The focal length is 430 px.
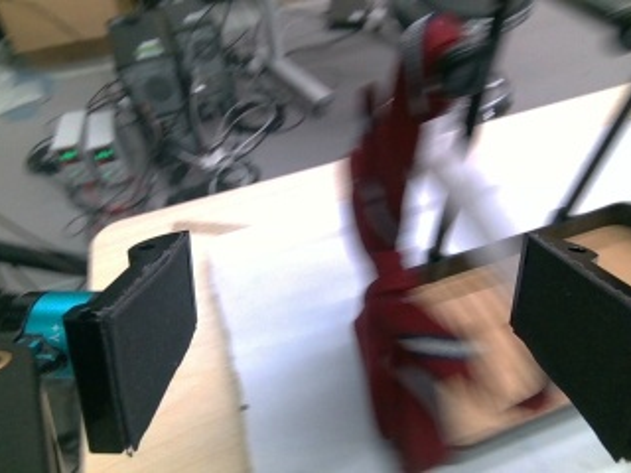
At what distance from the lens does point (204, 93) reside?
1475 mm

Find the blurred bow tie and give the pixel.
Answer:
[387, 245]

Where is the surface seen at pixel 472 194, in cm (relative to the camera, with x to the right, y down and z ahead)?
(7.7, -2.1, 21.1)

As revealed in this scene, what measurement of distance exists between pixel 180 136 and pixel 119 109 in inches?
13.15

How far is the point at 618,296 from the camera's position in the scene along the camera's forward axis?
0.07 metres

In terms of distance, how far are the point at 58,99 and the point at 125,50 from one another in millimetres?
803

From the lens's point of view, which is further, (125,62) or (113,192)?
(113,192)

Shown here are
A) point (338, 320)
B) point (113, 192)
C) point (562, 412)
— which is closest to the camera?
point (562, 412)

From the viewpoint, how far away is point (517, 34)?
6.126 feet

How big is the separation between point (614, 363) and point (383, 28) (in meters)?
2.17

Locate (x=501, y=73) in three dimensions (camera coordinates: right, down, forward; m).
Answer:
(0.729, -0.637, 1.673)

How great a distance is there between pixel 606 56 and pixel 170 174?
1.73 metres

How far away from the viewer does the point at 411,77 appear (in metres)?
0.16

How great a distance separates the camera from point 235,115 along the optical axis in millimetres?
1582

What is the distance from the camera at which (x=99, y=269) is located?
33.5 centimetres

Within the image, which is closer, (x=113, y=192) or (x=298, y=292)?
(x=298, y=292)

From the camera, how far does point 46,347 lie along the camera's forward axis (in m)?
0.07

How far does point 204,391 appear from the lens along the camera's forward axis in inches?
9.87
